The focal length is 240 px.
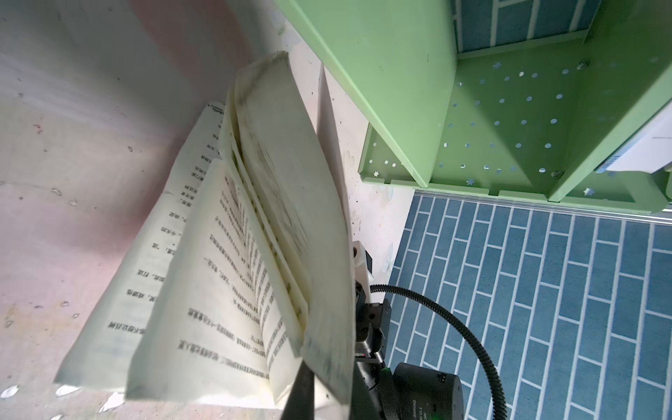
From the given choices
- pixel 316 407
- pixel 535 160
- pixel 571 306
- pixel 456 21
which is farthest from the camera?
pixel 571 306

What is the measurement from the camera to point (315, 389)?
0.07 metres

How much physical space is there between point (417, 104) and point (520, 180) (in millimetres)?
178

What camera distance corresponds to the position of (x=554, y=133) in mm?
298

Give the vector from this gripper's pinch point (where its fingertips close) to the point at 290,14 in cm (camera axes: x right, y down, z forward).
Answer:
(-1.9, -14.6, 1.9)

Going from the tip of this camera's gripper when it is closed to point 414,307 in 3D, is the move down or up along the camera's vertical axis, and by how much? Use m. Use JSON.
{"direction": "down", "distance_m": 0.184}

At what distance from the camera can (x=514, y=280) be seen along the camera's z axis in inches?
23.97

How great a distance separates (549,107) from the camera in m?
0.30

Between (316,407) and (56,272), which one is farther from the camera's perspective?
(56,272)

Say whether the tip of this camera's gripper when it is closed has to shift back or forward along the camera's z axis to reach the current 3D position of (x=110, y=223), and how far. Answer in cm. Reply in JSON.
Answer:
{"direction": "forward", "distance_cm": 7.3}

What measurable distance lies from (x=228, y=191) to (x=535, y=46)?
1.450 ft

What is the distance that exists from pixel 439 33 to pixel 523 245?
579 millimetres

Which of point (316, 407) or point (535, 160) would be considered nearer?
point (316, 407)

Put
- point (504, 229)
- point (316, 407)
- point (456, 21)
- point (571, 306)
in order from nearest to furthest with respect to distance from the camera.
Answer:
point (316, 407) < point (456, 21) < point (571, 306) < point (504, 229)

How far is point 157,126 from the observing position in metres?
0.18

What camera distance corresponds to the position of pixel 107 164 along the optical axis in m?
0.16

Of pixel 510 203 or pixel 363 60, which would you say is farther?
pixel 510 203

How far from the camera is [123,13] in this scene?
0.504ft

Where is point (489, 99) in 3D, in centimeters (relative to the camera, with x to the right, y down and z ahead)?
(23.6, -17.2, 34.3)

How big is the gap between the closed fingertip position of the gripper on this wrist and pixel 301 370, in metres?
0.02

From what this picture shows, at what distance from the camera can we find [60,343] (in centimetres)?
15.7

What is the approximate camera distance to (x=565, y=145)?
0.29m

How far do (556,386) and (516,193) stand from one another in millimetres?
495

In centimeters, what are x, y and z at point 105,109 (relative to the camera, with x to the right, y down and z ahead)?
(-14.7, -7.2, 15.5)

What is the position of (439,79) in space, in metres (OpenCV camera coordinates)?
(0.145, -0.179, 0.308)

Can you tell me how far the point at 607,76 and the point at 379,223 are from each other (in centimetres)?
39.0

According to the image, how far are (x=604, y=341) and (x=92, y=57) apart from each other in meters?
0.88
